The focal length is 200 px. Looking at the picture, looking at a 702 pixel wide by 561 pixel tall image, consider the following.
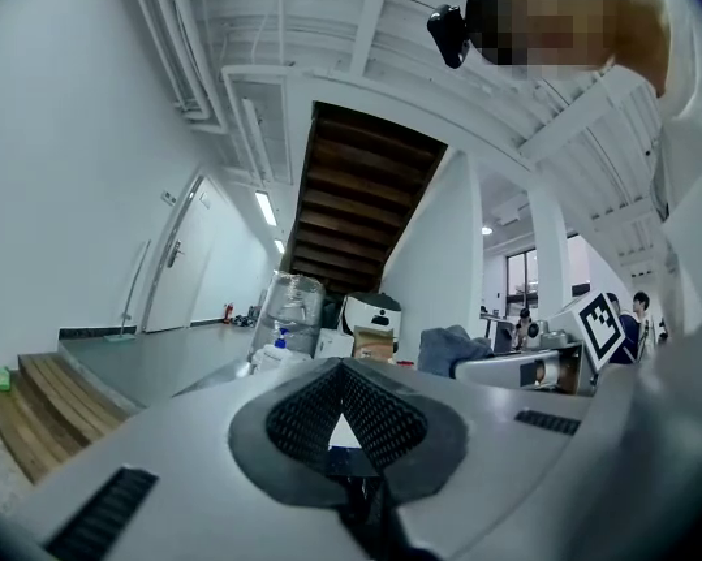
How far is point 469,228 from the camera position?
51.57 inches

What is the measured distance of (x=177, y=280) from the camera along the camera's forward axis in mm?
1998

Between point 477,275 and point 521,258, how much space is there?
7450 mm

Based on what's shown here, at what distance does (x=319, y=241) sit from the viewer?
7.971 feet

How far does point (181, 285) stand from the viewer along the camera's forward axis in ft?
6.885

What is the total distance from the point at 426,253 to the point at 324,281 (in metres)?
1.509

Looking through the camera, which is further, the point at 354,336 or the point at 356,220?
the point at 356,220

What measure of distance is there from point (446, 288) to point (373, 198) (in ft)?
4.017

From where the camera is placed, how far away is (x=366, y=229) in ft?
7.615

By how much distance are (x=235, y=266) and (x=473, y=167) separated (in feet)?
13.878

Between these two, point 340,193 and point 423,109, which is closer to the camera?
point 423,109

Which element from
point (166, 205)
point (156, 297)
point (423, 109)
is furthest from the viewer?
point (156, 297)

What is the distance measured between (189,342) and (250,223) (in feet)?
9.365

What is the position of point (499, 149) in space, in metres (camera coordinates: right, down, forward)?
(1.296, -1.090, 1.249)

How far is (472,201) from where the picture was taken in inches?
51.72

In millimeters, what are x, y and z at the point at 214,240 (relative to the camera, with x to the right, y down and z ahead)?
(-2159, -611, 2650)

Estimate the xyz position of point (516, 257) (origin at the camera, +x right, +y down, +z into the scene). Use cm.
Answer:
(643.4, -78.5, 639.5)

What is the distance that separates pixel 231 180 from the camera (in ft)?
8.068

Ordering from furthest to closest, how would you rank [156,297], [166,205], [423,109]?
[156,297]
[166,205]
[423,109]

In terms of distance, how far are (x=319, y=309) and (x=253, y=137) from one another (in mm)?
1980

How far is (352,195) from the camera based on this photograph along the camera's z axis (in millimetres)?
2042

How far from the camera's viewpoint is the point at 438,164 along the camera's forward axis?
1.637 meters

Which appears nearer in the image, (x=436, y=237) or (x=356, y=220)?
(x=436, y=237)
